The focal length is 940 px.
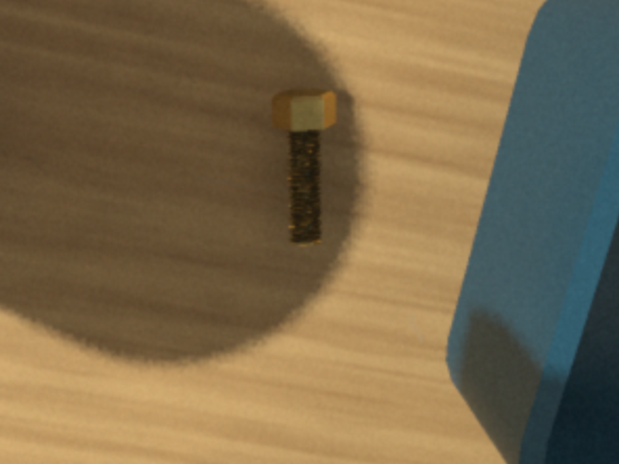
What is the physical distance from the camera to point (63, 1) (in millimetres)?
208

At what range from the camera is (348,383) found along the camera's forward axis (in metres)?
0.247

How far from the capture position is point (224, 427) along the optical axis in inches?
9.66

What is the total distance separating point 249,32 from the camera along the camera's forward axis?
8.54 inches

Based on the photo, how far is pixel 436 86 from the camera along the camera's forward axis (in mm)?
227

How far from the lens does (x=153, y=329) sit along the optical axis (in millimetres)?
234

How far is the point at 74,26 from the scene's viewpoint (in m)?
0.210

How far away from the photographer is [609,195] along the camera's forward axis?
184mm
